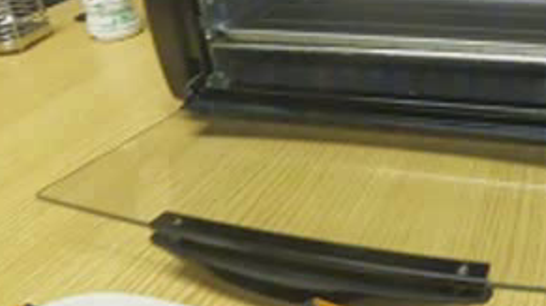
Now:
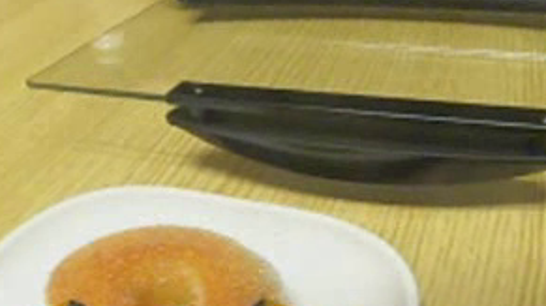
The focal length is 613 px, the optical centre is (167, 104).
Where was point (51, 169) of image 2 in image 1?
[51, 265]
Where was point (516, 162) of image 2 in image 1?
[437, 300]
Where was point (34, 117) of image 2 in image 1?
[41, 216]
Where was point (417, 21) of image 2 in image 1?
[399, 148]
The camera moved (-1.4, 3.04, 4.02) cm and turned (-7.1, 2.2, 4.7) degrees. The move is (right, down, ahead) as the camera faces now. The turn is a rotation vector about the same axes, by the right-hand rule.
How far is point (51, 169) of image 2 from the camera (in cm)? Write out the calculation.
Same point in image 1: (51, 265)
Lens distortion: too large to triangulate
Depth by eye ~ 29.6 cm
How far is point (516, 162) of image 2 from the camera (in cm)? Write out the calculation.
Same point in image 1: (437, 300)
Lens distortion: too large to triangulate
Depth by eye ~ 18.1 cm
